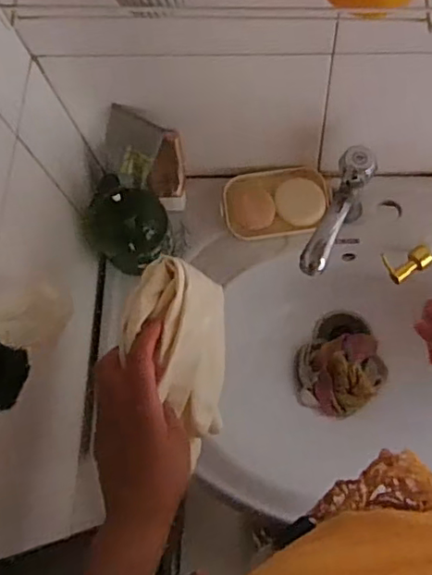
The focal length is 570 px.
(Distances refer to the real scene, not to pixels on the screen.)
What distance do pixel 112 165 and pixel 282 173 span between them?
0.20m

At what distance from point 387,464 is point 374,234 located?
0.33m

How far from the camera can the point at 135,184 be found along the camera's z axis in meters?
0.68

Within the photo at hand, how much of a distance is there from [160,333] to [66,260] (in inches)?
7.55

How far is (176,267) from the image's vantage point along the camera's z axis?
19.36 inches

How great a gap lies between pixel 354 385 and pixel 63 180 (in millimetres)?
430

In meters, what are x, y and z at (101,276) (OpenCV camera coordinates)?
(-0.137, -0.017, 0.725)

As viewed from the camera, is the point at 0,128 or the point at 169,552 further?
the point at 0,128

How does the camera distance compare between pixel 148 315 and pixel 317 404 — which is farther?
pixel 317 404

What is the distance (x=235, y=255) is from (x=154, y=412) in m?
0.30

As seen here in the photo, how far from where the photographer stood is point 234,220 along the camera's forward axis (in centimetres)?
70.2

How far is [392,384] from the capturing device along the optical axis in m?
0.74

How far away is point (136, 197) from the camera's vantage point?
642mm

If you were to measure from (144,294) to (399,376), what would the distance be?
0.41 m

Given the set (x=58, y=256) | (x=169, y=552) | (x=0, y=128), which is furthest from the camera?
(x=58, y=256)

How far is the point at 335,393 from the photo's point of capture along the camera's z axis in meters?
0.74

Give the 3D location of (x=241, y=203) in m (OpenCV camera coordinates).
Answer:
(0.034, -0.106, 0.700)

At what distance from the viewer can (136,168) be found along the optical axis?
66.7 cm

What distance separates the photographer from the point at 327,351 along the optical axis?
77.1 cm

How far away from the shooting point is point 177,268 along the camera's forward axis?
49.2 cm

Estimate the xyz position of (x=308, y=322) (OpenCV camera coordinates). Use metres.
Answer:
(0.128, 0.045, 0.767)

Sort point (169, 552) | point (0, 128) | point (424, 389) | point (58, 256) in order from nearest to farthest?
point (169, 552), point (0, 128), point (58, 256), point (424, 389)

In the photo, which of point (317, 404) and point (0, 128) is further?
point (317, 404)
